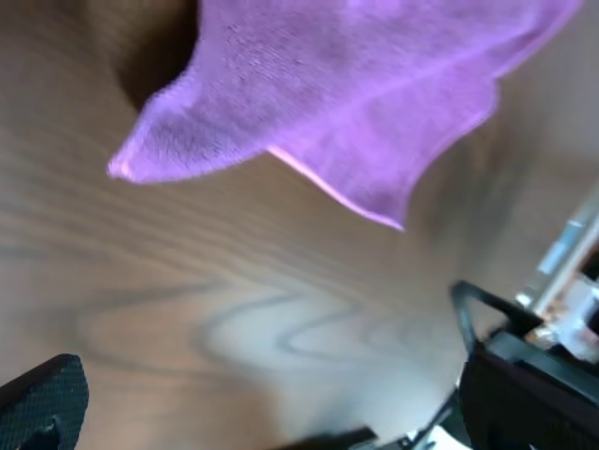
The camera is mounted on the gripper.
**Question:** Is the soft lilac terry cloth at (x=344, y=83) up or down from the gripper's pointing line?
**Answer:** up

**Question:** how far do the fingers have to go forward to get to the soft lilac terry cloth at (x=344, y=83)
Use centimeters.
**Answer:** 15.5

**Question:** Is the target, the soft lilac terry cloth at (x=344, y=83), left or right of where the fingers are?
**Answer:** right

